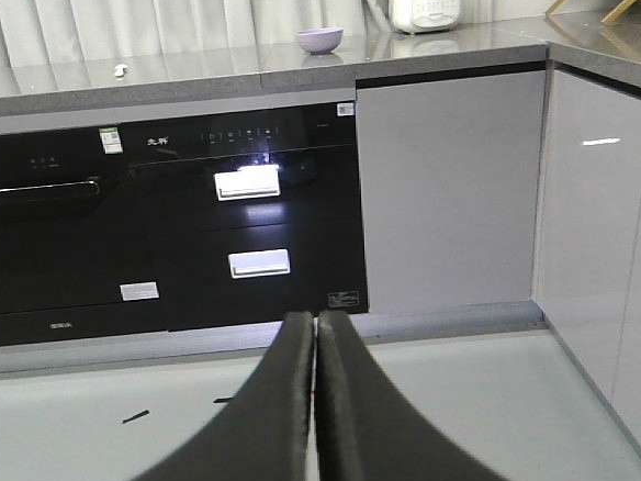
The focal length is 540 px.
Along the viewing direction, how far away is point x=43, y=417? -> ~148 cm
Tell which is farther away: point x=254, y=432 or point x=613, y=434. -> Point x=613, y=434
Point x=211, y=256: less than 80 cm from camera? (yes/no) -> No
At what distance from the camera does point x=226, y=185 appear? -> ~145 cm
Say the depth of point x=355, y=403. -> ~8 cm
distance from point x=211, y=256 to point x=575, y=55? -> ~103 cm
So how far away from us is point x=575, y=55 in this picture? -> ~115 cm
